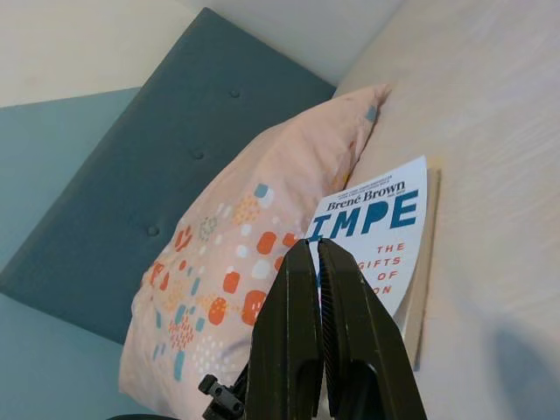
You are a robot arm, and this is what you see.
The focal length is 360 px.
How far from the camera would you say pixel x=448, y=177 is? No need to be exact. Approximately 12 inches.
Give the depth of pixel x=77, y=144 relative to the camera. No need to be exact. Approximately 34 inches.
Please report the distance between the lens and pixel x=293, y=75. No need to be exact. Approximately 40 inches.
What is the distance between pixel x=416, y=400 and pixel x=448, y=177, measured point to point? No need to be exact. Approximately 11 inches.
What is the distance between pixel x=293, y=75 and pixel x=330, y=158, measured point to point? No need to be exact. Approximately 21 inches.
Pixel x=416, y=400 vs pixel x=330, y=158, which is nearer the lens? Pixel x=416, y=400.
